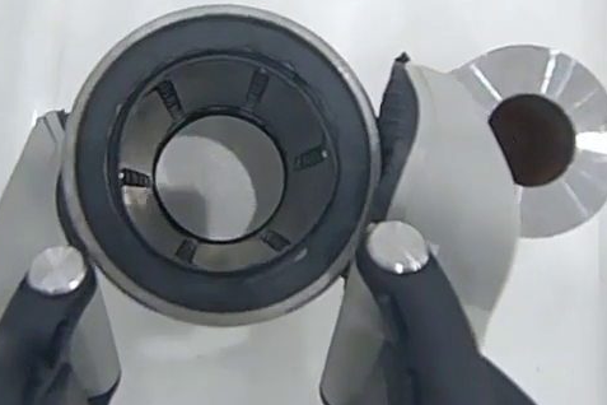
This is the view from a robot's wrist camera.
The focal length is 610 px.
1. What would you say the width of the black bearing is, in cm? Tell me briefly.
The black bearing measures 5.3 cm across.
